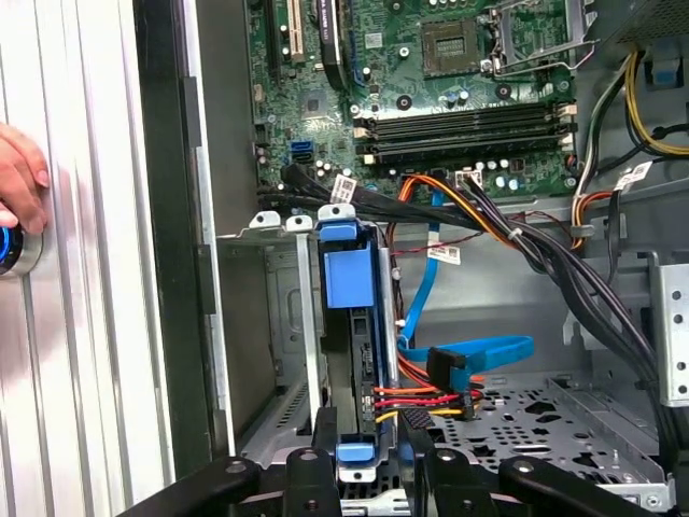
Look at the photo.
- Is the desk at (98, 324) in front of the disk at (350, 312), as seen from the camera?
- Nope.
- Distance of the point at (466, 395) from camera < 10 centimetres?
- Nope.
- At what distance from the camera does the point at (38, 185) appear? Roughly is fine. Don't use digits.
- Thirty-eight centimetres.
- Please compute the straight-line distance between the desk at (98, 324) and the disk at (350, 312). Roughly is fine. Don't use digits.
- Twenty-nine centimetres.
